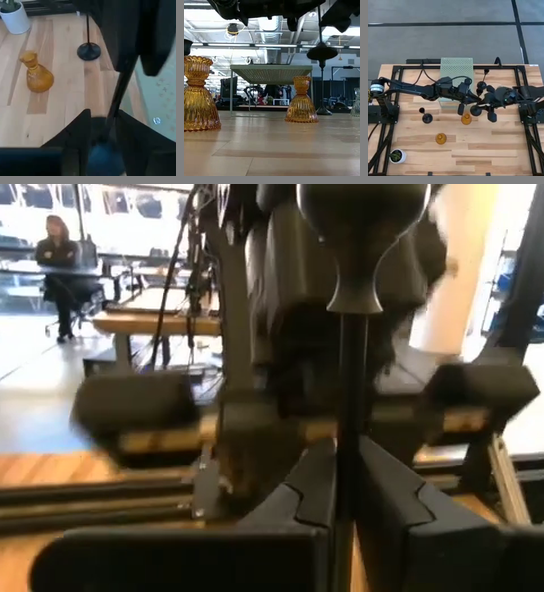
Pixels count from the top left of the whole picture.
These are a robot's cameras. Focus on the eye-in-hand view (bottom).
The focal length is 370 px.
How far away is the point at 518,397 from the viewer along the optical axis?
0.503 feet

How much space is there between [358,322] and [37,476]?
2.001ft

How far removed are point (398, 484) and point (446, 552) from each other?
0.029 m

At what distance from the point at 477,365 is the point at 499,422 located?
30 millimetres

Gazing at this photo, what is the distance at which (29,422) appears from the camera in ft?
7.726

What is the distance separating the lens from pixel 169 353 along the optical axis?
9.073ft

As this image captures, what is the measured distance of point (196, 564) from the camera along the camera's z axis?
3.6 centimetres

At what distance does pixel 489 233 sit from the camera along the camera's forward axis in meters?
3.501

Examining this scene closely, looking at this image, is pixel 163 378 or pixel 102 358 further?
pixel 102 358

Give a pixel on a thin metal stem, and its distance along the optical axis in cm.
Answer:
(345, 377), 9.1 cm

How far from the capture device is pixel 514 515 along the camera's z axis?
1.584 ft

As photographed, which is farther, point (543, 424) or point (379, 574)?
point (543, 424)

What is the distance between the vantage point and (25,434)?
2212 millimetres

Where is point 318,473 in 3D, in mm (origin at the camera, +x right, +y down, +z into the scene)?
(10, 19, 79)

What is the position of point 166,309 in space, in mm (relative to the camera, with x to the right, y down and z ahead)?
(-469, -356, 1722)

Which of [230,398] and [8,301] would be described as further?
[8,301]

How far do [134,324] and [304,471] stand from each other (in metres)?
1.643

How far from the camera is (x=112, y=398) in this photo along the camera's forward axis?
14.3cm
